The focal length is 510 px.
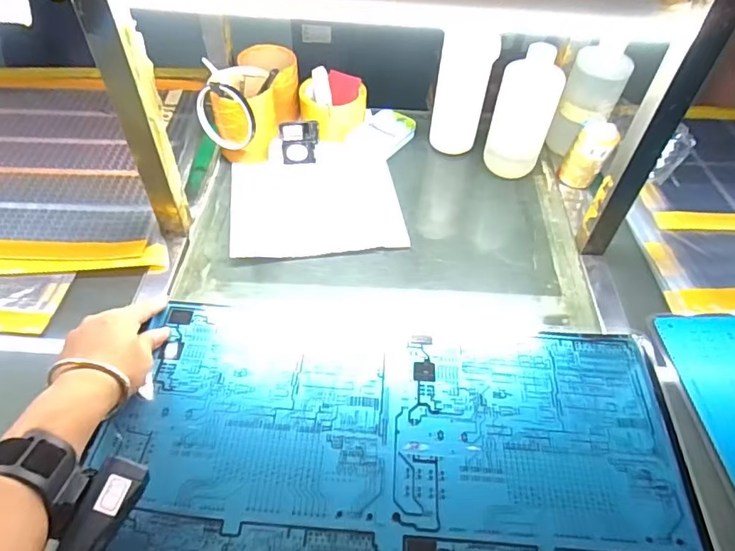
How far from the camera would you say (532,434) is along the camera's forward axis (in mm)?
466

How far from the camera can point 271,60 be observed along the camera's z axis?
2.347ft

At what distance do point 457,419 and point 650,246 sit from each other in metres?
0.36

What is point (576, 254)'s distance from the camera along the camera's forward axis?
0.61 metres

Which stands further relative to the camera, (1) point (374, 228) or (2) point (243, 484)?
(1) point (374, 228)

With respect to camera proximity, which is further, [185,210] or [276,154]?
[276,154]

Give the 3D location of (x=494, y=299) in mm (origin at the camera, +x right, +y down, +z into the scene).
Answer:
(142, 27, 567)

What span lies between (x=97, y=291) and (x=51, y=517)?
0.28 m

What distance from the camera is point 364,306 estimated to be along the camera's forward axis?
21.73 inches

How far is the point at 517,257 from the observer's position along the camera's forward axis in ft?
2.05

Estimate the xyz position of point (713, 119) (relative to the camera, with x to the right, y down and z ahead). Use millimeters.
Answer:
(604, -273, 885)

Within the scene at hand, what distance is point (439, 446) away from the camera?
457 millimetres

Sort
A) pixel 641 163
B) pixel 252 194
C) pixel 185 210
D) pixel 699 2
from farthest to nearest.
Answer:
pixel 252 194 → pixel 185 210 → pixel 641 163 → pixel 699 2

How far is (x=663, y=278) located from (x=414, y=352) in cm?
32.2

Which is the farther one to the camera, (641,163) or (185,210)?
(185,210)

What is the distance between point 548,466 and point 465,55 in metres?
0.49

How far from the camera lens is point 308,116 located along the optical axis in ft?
2.38

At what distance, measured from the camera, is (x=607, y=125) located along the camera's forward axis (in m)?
0.67

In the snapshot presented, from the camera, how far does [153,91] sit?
19.07 inches

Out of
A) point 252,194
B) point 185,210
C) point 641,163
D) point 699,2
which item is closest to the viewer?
point 699,2

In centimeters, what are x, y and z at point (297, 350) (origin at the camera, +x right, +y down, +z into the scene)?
(-7.1, 7.6, 51.2)

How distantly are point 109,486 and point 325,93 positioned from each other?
22.74 inches

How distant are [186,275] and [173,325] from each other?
7.4 centimetres
